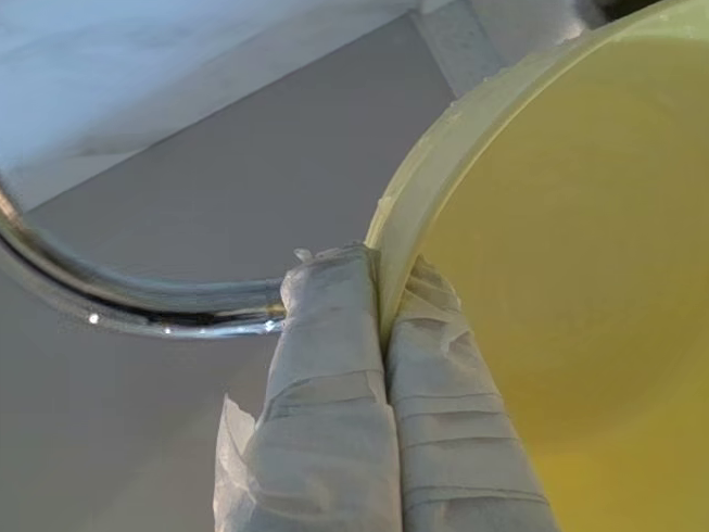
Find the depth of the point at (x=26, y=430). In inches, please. Maybe 22.9 inches.
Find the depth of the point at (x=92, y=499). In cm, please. It's roughly 58.3 centimetres from the lens.
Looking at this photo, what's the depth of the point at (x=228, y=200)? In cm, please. Roughly 63.8 centimetres from the viewpoint.
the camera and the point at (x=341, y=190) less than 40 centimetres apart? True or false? false
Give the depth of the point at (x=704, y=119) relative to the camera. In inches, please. Its depth is about 6.5 inches.
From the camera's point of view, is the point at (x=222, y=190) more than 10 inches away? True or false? true
